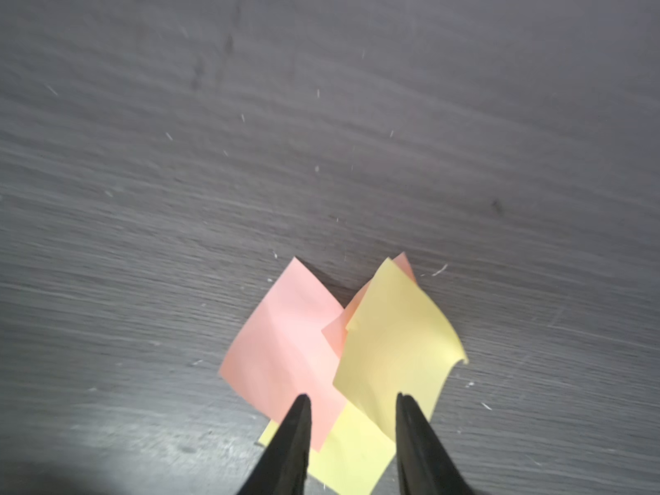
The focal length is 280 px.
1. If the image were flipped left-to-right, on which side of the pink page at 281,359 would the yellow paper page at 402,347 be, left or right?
left
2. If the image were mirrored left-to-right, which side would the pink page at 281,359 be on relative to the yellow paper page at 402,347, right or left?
right
